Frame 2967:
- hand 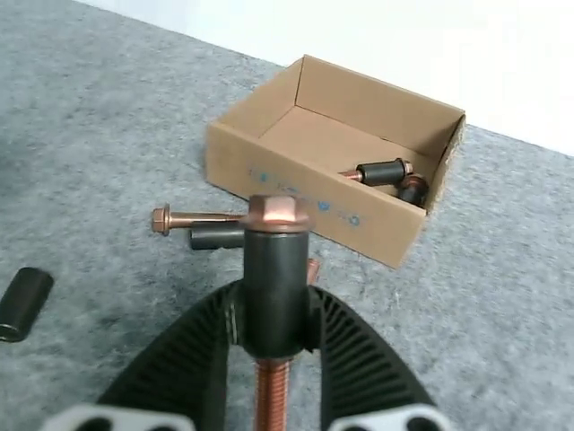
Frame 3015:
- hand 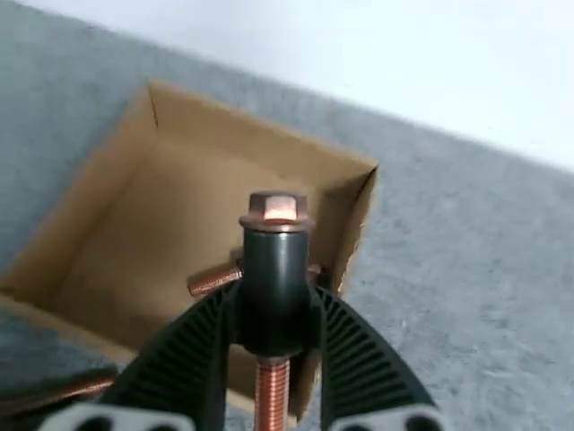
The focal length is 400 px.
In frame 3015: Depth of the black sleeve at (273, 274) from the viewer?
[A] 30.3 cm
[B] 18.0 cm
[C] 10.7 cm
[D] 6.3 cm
C
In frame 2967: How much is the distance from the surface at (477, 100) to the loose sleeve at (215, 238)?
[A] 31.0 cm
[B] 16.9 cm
A
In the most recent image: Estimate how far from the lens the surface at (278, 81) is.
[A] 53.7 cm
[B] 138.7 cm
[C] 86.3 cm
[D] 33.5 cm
D
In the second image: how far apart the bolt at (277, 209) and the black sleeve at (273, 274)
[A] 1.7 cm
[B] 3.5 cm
A
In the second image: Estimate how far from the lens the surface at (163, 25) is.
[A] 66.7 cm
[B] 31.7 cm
B
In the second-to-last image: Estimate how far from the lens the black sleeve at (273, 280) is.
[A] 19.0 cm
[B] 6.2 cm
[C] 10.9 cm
C
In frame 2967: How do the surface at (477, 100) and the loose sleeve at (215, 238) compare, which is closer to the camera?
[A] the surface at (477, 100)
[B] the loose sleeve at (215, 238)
B
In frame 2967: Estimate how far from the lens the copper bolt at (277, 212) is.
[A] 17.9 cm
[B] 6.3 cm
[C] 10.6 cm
C
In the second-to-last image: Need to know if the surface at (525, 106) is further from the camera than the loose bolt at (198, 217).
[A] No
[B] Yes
B
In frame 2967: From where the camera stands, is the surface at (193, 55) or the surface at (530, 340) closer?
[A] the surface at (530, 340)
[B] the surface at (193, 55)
A
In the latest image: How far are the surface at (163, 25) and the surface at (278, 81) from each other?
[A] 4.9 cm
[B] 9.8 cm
B
